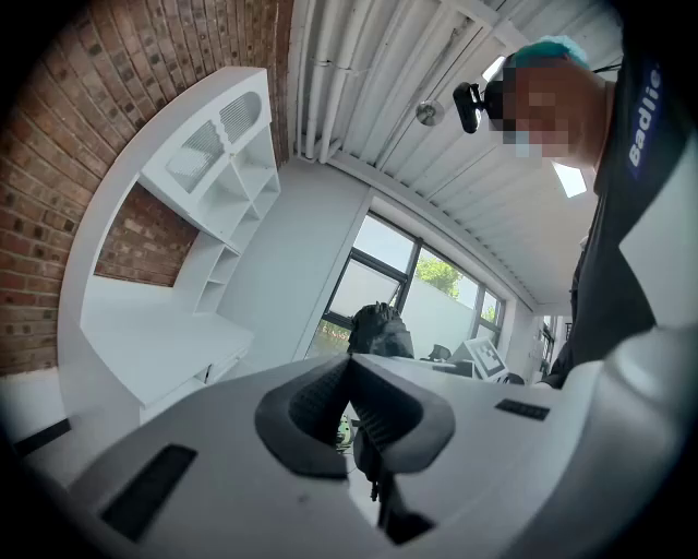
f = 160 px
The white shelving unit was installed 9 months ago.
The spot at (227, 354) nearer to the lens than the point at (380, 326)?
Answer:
No
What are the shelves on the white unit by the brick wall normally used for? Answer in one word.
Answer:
Storage
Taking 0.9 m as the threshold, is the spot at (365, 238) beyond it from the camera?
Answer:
Yes
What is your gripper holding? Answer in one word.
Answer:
Nothing
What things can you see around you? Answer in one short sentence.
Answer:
I can see a person, a white shelving unit, a brick wall, windows, ceiling pipes and a dark backpack-like object.
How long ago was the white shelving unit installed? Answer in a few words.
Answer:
9 months ago
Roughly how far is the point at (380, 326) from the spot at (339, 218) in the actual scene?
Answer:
1.73 m
